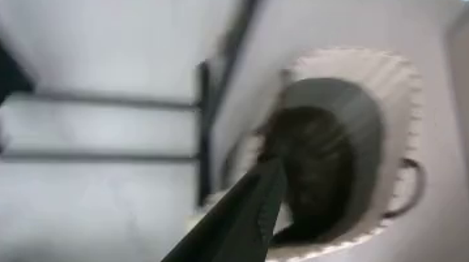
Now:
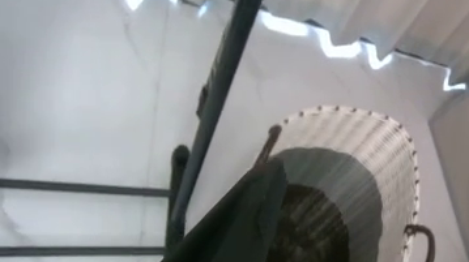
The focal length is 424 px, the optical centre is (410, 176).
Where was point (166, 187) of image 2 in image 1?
[193, 99]
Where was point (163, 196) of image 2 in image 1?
[191, 110]
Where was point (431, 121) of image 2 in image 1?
[447, 33]
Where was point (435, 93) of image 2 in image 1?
[452, 1]
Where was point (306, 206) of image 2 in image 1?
[318, 124]
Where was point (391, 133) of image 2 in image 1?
[396, 69]
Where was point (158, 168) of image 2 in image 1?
[184, 84]
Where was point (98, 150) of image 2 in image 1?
[129, 66]
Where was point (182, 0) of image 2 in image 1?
out of view
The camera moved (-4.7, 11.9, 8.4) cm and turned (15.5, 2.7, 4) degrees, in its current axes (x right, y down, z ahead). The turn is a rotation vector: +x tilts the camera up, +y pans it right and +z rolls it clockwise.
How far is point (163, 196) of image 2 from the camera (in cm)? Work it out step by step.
Match in image 1: (191, 110)
Lens distortion: small
Without the rotation = (191, 110) rotated by (-15.5, -2.7, -4) degrees = (165, 242)
Disparity in y = 242 - 196 = 46 px
Pixels from centre = 242 - 176 = 66 px
Depth = (focal length * move down - pixels from centre * move ahead) / disparity = (424 * 11.9 - 66 * 8.4) / 46 = (5045.6 - 554.4) / 46 = 4491.2 / 46 = 97.6 cm
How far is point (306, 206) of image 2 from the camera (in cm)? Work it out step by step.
Match in image 1: (318, 124)
Lens distortion: small
Without the rotation = (318, 124) rotated by (-15.5, -2.7, -4) degrees = (297, 247)
Disparity in y = 247 - 206 = 41 px
Pixels from centre = 247 - 176 = 71 px
Depth = (focal length * move down - pixels from centre * move ahead) / disparity = (424 * 11.9 - 71 * 8.4) / 41 = (5045.6 - 596.4) / 41 = 4449.2 / 41 = 108.5 cm
